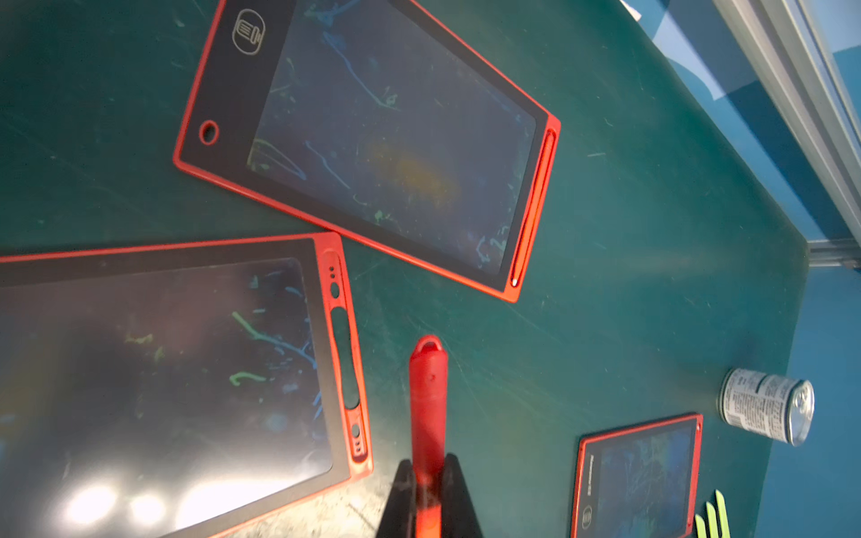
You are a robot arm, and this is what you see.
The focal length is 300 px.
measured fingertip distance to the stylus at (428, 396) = 1 in.
